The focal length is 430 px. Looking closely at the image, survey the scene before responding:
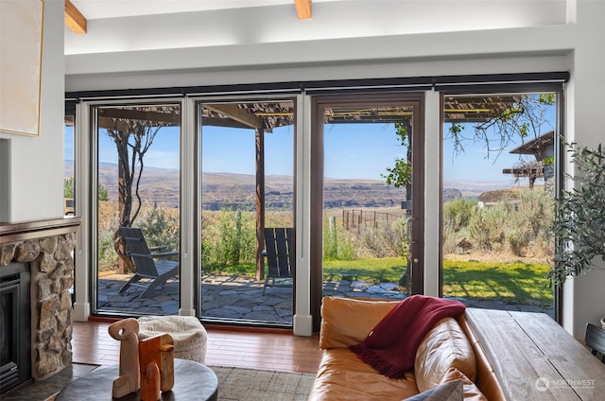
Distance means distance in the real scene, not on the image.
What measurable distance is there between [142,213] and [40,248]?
4.79 ft

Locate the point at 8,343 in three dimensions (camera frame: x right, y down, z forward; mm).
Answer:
(-2043, 997, 2977)

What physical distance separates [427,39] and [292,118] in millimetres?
1424

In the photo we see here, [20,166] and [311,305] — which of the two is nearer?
[20,166]

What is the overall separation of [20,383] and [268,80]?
10.4ft

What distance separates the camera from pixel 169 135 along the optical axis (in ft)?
14.7

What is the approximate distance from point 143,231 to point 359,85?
8.82 feet

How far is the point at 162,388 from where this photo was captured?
204 cm

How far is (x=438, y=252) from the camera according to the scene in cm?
397

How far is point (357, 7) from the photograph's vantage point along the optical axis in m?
4.00

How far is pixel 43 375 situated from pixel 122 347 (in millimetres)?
1556

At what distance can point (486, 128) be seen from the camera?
156 inches

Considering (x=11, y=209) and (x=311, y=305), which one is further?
(x=311, y=305)

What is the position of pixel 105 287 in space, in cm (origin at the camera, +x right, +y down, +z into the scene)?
(-214, 94, 465)

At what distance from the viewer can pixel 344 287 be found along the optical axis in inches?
166

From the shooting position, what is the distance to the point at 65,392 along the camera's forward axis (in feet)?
6.61

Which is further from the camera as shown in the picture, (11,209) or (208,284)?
(208,284)

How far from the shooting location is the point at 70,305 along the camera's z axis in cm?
349

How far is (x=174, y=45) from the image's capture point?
4.33 m

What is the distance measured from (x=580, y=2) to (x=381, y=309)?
307cm

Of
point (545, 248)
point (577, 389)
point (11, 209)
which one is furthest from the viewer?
point (545, 248)

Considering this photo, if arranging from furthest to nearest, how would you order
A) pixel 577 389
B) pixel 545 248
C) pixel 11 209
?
pixel 545 248
pixel 11 209
pixel 577 389

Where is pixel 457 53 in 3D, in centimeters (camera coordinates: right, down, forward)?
(134, -127, 370)
